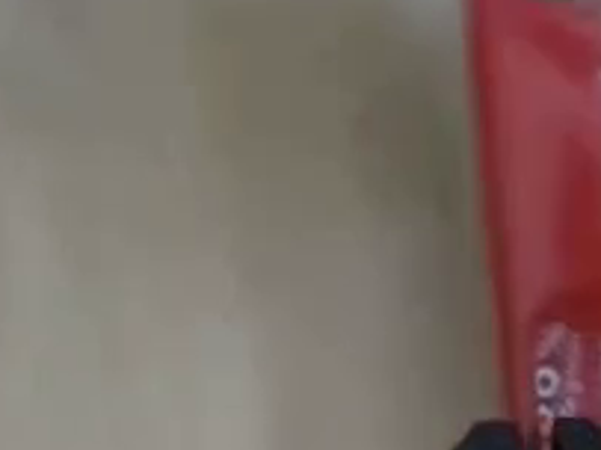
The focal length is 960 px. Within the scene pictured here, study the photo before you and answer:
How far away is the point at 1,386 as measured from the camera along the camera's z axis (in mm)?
179

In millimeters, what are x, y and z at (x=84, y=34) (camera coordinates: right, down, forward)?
(-43, -39, 207)

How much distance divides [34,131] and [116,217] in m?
0.025

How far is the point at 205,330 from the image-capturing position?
0.181 metres

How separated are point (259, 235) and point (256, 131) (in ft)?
0.073

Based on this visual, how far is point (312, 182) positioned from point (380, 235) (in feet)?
0.057

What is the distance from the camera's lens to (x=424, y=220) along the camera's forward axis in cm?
18.7

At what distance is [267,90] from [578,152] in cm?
8.9

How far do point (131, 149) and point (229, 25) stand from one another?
34 millimetres

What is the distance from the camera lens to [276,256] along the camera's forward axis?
0.185m

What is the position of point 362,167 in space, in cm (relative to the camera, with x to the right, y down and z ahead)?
(1.3, -1.1, 19.2)

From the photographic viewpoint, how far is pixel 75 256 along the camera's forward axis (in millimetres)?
188

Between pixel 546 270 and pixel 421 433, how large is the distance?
0.210 ft

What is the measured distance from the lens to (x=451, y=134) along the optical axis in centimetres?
19.4

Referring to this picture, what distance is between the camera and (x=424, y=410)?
0.172m

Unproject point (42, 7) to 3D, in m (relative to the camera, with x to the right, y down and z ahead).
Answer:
(-0.052, -0.044, 0.210)

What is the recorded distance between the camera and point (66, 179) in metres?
0.194

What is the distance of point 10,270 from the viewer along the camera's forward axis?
7.39 inches
